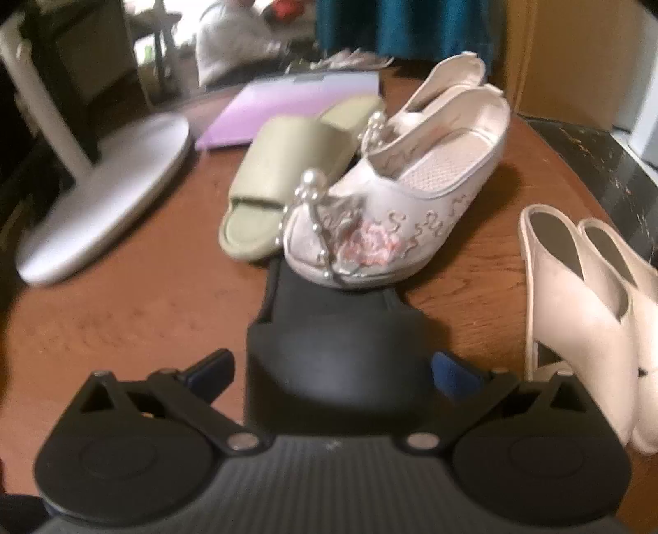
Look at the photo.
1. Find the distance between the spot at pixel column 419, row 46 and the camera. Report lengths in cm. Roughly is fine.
41 cm.
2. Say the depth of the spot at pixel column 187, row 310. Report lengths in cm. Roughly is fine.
Close to 24 cm.
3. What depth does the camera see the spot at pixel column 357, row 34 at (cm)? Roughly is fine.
Around 45 cm.
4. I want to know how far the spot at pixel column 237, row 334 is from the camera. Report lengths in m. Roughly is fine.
Somewhere near 0.22 m.
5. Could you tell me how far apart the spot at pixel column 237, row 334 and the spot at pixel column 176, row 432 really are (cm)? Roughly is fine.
Roughly 17 cm in a straight line.
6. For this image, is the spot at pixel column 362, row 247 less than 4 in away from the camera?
no
